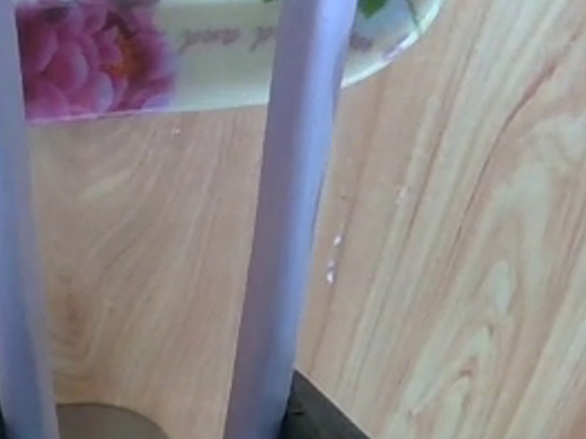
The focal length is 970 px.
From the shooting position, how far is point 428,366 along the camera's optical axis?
0.746 ft

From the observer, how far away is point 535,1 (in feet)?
0.558

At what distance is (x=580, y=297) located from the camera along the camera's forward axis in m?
0.221

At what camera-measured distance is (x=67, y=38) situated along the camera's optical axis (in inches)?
5.86

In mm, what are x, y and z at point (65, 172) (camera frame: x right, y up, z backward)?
(-42, 9, -173)

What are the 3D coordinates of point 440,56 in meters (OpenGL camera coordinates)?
(0.024, 0.028, -0.173)

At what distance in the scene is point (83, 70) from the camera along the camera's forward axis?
0.148 m

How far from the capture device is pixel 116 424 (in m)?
0.214

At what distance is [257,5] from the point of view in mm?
154

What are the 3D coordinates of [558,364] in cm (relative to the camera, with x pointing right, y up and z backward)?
(6.1, -3.4, -23.5)

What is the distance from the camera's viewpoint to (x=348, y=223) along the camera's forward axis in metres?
0.194

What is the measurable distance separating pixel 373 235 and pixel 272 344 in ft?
0.281

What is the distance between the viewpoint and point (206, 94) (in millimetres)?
148

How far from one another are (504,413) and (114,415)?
96 mm
